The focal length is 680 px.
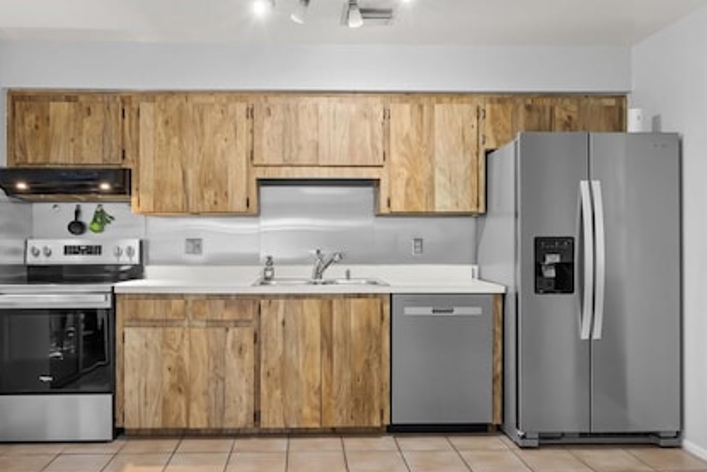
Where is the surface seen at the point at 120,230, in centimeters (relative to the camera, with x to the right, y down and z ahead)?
(-160, -3, 454)

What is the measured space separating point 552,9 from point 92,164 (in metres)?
2.86

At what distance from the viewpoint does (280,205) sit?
465cm

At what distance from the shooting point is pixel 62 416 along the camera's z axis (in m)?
3.83

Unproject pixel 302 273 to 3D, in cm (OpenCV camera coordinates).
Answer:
(-36, 26, 465)

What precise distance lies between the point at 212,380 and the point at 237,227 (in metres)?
1.13

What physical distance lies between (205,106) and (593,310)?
2622 millimetres

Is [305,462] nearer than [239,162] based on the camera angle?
Yes

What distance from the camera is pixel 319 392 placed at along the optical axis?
4.01 meters

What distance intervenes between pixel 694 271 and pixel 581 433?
3.56ft

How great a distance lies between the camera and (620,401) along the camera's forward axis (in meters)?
3.88

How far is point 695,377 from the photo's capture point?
3.81 meters

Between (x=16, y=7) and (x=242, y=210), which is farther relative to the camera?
(x=242, y=210)

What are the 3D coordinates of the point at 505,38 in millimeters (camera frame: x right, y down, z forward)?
(931, -1220, 4312)

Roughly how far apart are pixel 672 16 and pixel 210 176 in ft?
9.29

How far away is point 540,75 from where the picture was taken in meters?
4.50

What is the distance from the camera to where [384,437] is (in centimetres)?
406

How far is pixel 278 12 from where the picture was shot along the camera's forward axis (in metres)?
3.73

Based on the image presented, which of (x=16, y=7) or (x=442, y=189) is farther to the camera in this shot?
(x=442, y=189)

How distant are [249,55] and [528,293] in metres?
2.24

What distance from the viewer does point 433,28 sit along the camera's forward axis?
13.3 ft
